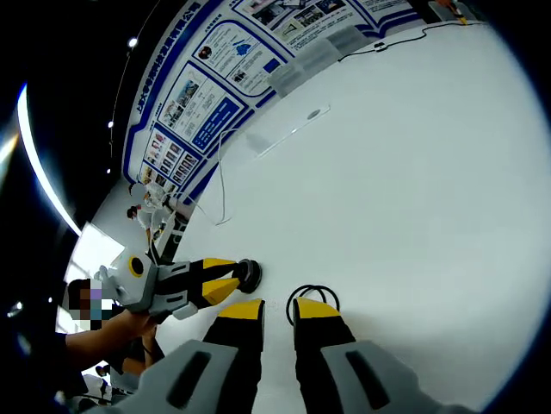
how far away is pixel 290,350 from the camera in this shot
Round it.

approx. 13 cm

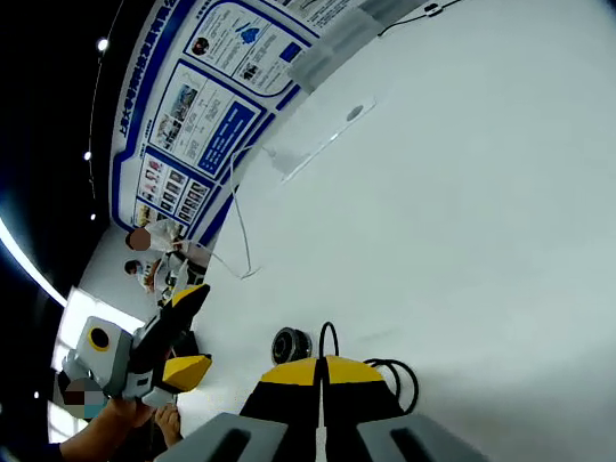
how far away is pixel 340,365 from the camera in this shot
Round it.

approx. 9 cm

